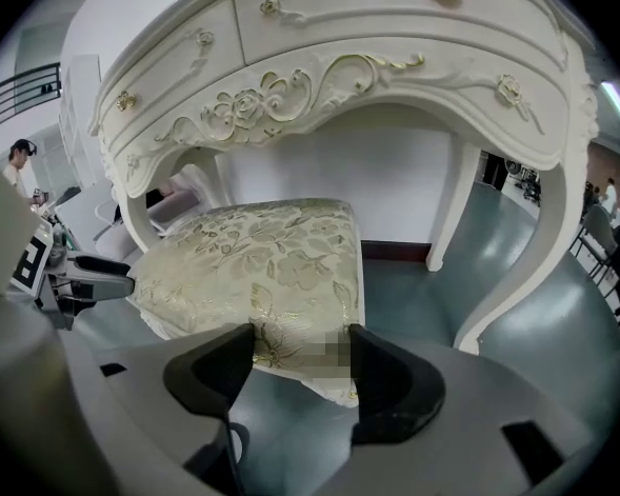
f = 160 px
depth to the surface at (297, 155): 20 in
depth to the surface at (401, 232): 24 in
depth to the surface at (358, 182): 21 in
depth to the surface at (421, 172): 18 in
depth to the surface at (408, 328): 18 in
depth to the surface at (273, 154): 21 in
